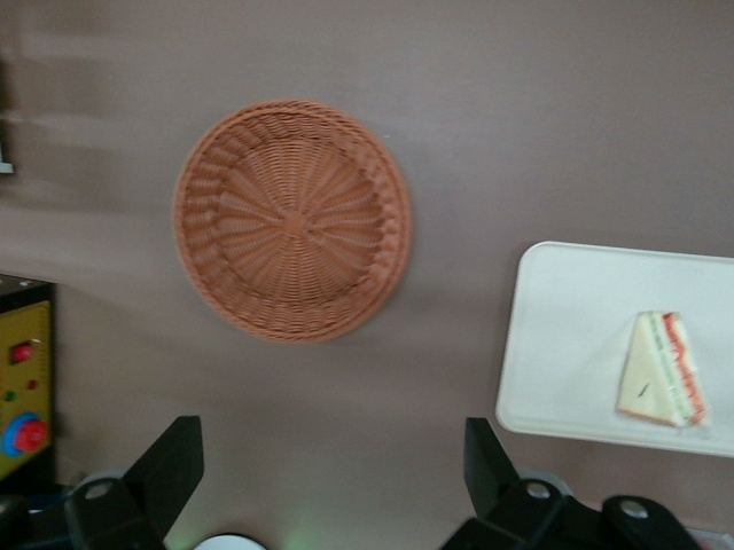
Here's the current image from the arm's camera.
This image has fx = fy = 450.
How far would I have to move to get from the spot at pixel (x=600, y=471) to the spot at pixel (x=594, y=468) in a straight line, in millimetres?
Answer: 10 millimetres
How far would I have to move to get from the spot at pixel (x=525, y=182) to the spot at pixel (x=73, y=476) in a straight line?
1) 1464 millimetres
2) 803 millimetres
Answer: 2
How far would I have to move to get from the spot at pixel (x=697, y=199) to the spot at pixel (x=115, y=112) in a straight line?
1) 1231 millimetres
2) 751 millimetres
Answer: 2
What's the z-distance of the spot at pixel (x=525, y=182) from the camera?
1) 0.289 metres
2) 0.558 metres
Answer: 2
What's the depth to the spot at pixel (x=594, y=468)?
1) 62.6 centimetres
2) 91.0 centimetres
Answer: 1
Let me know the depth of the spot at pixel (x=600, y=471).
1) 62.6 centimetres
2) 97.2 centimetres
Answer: 1
